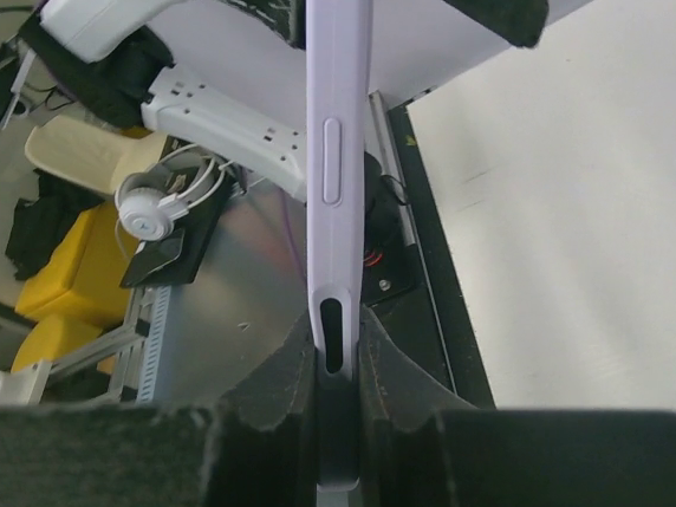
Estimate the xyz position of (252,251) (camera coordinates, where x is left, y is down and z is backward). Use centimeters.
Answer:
(14.4, -0.4, -77.9)

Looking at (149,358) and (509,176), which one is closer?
(509,176)

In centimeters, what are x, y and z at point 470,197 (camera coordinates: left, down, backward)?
(-16.6, -6.9, -57.5)

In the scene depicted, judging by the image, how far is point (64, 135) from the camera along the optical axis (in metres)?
2.219

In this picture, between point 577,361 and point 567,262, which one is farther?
point 567,262

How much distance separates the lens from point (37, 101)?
772mm

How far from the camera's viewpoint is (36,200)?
254.1 cm

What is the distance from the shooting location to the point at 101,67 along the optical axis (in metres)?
0.445

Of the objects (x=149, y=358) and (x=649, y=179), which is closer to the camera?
(x=649, y=179)

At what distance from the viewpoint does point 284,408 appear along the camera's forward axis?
7.4 cm

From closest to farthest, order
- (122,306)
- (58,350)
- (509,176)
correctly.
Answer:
(509,176)
(58,350)
(122,306)

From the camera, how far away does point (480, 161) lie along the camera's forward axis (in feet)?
1.964

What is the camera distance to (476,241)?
537 millimetres

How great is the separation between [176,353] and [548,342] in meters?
0.564

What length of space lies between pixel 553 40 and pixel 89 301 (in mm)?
2264

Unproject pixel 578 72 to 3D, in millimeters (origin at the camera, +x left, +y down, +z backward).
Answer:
(-307, -231, -586)

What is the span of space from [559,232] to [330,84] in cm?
46.0

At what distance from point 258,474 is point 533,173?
56.1cm

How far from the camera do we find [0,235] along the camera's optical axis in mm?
2419

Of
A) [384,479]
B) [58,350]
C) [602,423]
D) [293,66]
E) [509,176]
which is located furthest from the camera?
[58,350]

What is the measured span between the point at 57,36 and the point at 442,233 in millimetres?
446

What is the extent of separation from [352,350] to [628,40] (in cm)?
65.0

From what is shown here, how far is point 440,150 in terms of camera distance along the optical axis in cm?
64.9
